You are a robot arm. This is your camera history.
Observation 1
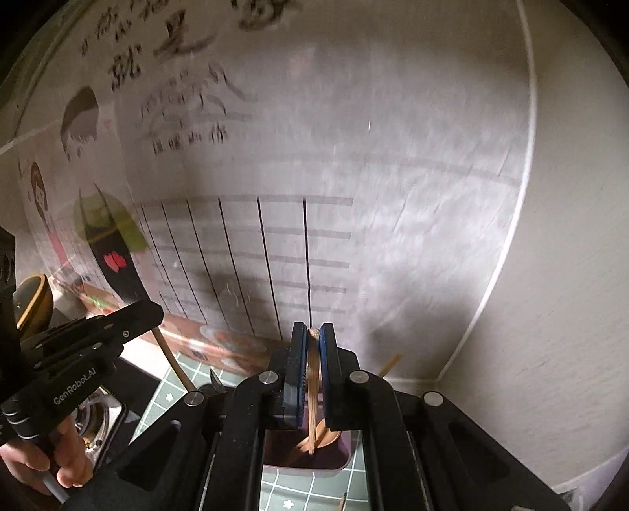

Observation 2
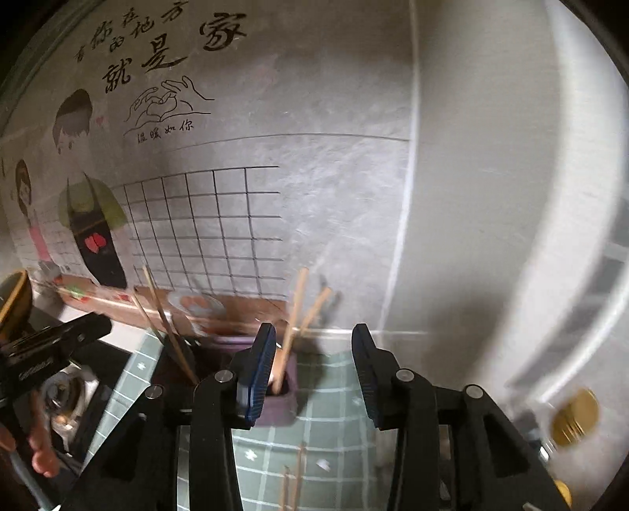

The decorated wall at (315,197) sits 26.0 centimetres from the camera.
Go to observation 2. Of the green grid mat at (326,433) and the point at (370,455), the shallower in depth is the point at (370,455).
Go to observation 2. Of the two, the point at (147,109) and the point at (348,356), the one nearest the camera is the point at (147,109).
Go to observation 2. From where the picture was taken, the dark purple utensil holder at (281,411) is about 25.3 centimetres away.
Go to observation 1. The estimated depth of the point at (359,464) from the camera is 24.7 centimetres.
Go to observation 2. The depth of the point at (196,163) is 24.2 centimetres.
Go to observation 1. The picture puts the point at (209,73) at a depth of 13.4 centimetres.
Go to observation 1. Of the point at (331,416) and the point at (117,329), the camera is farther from the point at (117,329).
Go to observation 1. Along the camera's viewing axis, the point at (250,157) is 17.4 centimetres out.
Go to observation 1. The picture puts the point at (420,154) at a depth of 14.6 centimetres.
